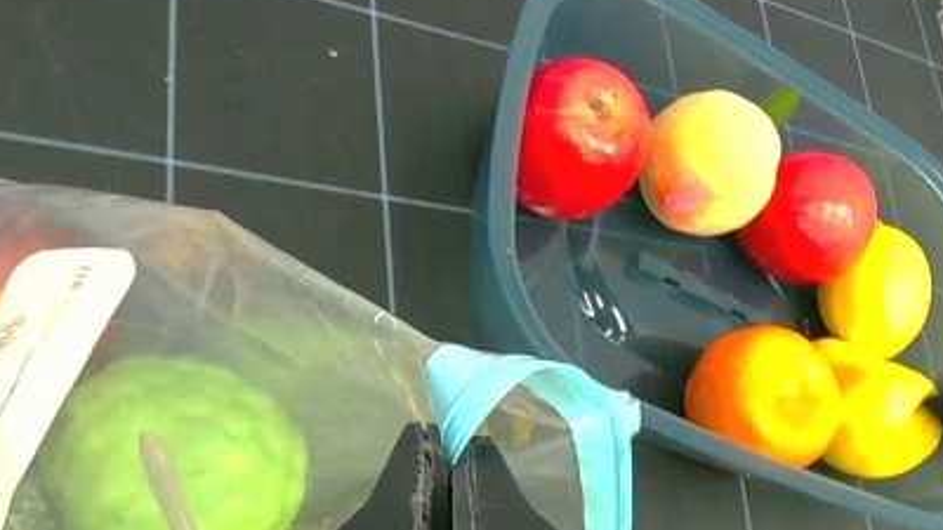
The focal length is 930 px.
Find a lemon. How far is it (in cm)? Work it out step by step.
Location: (875, 305)
Endpoints: (842, 338), (923, 253)
Apparent size = sqrt((923 - 842)**2 + (338 - 253)**2) = 117 px
Actual size ~ 7.1 cm
Depth = focal length * actual size / apparent size = 930 * 7.1 / 117 = 56.4 cm
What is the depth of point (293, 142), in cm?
43.7
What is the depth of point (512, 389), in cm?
13.8
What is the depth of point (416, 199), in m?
0.464
